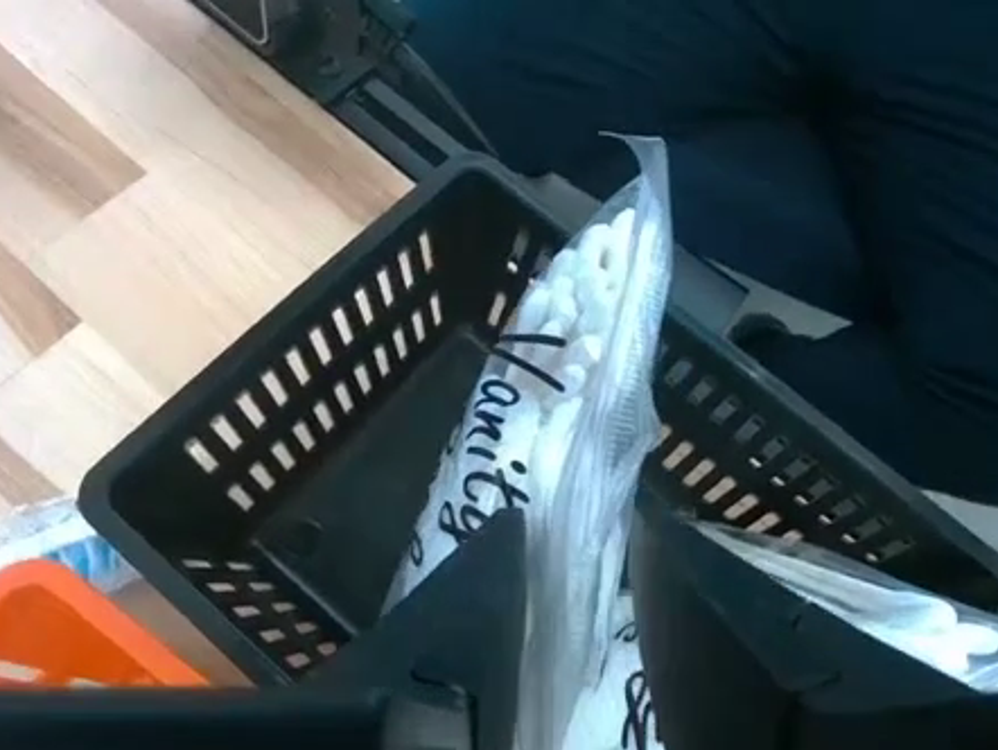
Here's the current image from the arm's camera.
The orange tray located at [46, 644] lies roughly 4.0 inches from the fingertips.
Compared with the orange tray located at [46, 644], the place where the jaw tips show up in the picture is higher.
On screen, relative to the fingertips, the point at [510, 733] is lower.
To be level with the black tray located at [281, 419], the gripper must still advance 2.3 inches.
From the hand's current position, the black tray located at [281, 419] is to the left.
